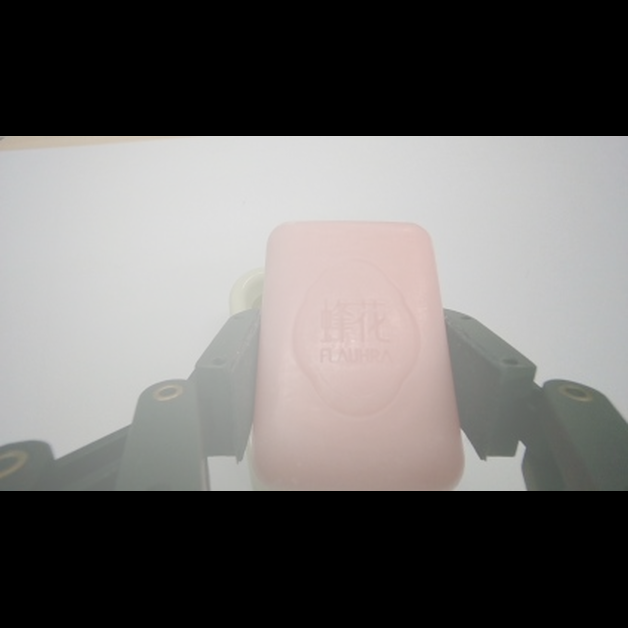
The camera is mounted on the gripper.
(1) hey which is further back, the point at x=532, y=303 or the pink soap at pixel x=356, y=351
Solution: point at x=532, y=303
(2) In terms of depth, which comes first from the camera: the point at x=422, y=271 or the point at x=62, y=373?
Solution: point at x=422, y=271
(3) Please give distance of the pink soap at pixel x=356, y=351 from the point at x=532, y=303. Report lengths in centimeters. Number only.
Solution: 19.6
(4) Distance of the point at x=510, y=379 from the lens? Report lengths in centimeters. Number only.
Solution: 6.4
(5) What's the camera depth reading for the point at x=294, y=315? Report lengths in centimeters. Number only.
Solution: 7.6
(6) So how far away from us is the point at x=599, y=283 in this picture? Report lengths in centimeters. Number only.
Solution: 22.4
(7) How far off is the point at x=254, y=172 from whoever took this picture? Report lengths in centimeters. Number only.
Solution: 25.9
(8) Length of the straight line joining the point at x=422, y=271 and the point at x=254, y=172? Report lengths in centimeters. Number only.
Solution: 22.0
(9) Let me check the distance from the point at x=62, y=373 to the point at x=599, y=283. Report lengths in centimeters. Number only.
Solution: 34.4
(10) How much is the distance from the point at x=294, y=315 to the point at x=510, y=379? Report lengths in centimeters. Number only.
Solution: 4.7
